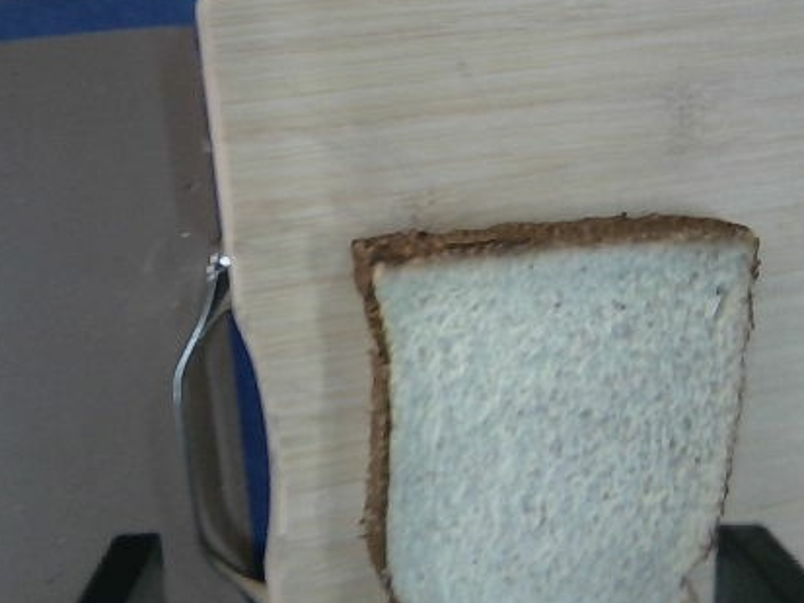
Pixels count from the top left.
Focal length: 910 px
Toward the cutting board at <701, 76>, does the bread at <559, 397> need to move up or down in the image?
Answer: up
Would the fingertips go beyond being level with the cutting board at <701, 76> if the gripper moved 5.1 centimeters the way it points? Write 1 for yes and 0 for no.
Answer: 0
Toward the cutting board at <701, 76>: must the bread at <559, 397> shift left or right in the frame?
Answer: right
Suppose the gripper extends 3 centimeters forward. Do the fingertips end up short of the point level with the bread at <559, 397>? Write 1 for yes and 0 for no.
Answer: 1
